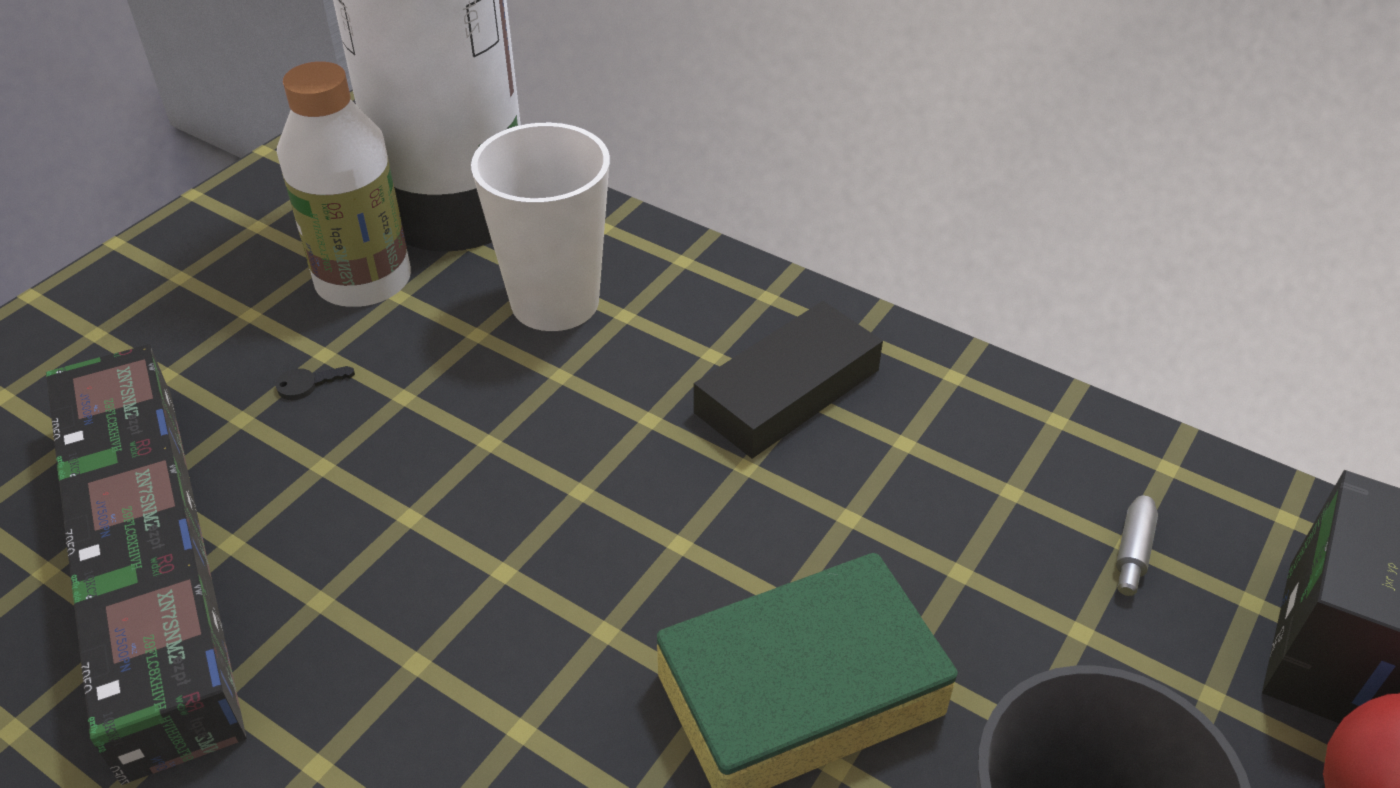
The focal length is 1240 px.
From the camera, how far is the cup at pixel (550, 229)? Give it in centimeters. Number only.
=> 60.4
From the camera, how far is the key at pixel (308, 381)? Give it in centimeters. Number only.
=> 62.8
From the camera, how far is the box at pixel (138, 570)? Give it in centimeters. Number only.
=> 50.4
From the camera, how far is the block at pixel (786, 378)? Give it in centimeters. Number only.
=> 60.7
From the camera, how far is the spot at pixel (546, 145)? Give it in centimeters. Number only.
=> 64.2
